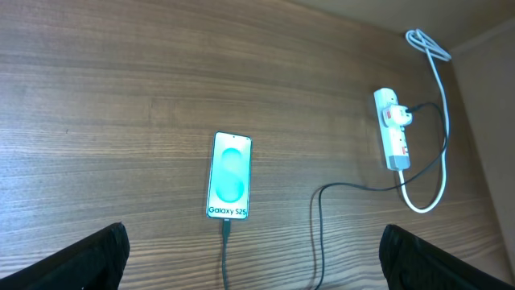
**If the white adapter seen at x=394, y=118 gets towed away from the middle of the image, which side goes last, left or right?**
Left

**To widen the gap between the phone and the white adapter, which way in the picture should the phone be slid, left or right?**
Left

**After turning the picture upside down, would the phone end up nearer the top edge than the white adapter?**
Yes

